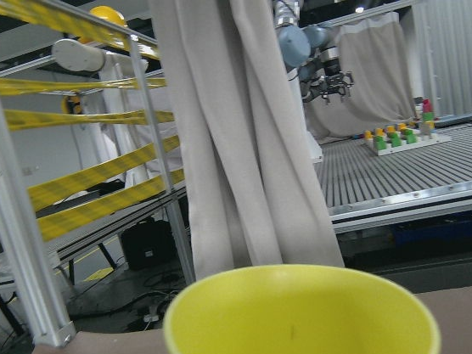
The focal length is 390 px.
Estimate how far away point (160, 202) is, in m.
2.103
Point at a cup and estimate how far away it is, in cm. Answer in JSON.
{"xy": [278, 335], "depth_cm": 16.8}
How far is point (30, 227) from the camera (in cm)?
45.4
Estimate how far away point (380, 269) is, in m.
1.296
